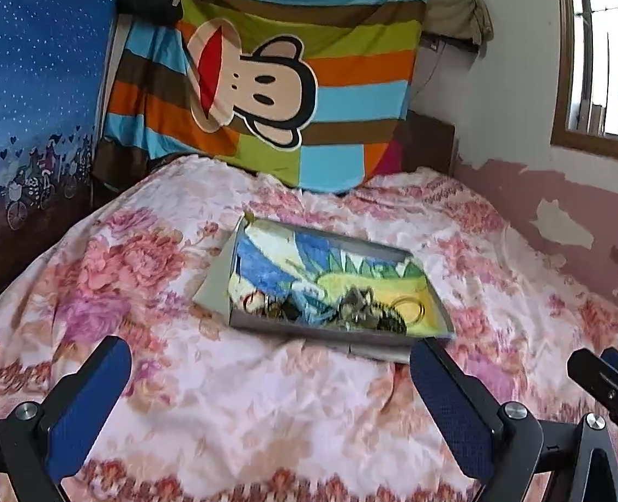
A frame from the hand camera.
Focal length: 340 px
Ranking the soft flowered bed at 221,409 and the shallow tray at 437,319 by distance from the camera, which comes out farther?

The shallow tray.

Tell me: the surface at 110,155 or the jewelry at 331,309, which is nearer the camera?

I'd say the jewelry at 331,309.

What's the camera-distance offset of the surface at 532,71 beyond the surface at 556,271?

About 30.9cm further away.

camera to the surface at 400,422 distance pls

I'd say 32.0cm.

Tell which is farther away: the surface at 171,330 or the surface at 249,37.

The surface at 249,37, it's more distant.

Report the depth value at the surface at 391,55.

Estimated at 157.5cm.

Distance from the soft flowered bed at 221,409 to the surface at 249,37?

~173.7cm

